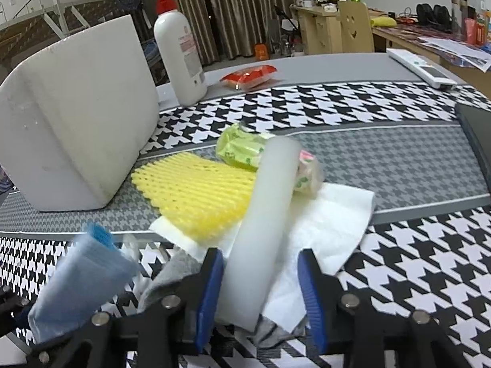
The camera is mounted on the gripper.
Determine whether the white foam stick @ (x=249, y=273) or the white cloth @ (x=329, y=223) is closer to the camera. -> The white foam stick, it seems.
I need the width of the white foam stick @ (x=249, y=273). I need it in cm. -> I'd say 2.2 centimeters.
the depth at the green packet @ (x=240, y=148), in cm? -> Depth: 16.4 centimeters.
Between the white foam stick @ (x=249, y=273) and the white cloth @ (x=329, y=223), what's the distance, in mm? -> Roughly 55 millimeters in a straight line.
